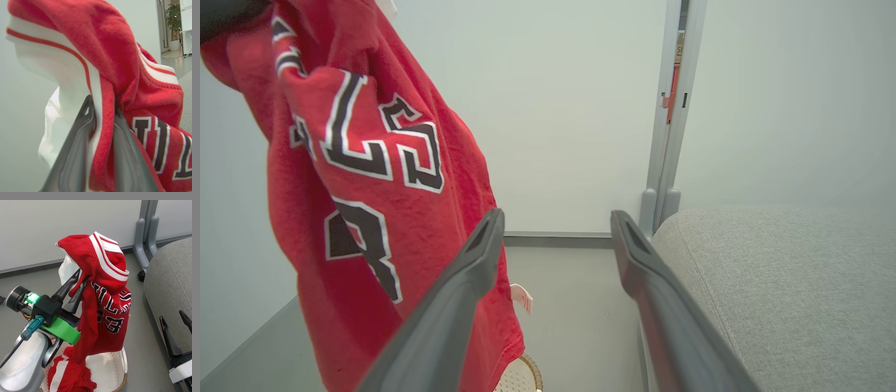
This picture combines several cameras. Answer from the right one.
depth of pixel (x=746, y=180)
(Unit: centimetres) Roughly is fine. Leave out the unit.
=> 73
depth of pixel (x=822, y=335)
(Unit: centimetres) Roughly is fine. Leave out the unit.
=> 23
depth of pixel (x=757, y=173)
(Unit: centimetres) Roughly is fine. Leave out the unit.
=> 72
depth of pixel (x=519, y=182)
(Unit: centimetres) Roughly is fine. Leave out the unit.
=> 81
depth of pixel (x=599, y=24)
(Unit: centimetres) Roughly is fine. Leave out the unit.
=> 61
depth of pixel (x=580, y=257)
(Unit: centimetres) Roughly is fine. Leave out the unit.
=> 87
